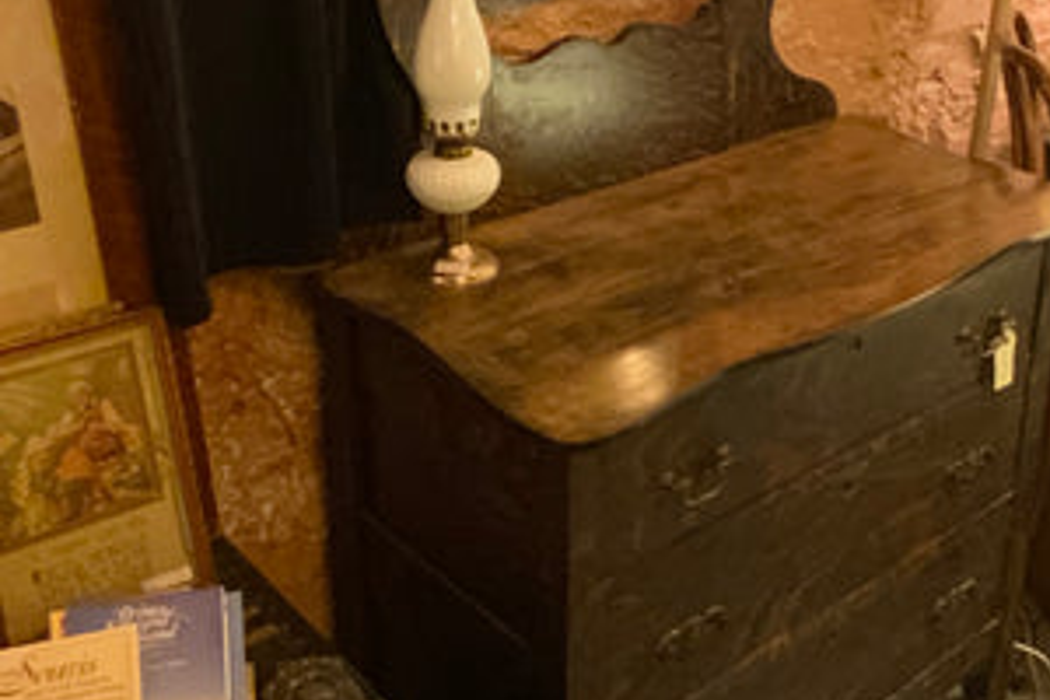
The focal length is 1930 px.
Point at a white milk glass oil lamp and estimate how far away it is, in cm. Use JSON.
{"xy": [453, 113], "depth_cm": 187.5}
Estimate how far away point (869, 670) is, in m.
2.123
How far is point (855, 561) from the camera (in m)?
2.037
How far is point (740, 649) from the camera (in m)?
1.929
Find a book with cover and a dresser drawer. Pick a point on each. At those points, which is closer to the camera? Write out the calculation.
Book with cover: pixel (183, 694), depth ≈ 161.5 cm
Dresser drawer: pixel (810, 407), depth ≈ 188.8 cm
Compare the depths: 161.5 < 188.8
Answer: book with cover
